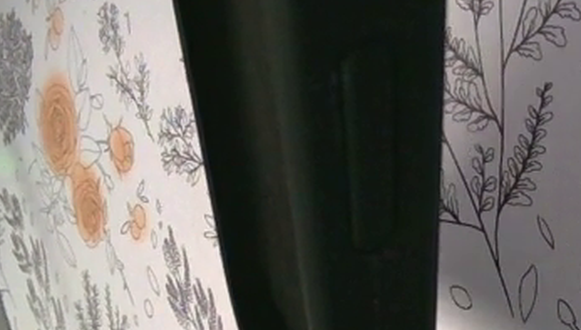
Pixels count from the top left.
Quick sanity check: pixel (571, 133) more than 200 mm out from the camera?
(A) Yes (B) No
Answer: B
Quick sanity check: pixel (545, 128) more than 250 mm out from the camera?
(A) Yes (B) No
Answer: B
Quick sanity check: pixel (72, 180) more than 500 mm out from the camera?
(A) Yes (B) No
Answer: B
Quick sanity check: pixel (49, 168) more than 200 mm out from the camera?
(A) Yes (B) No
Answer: A
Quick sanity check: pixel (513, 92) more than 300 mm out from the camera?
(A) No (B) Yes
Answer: A
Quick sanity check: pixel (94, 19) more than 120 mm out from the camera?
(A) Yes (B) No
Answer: A
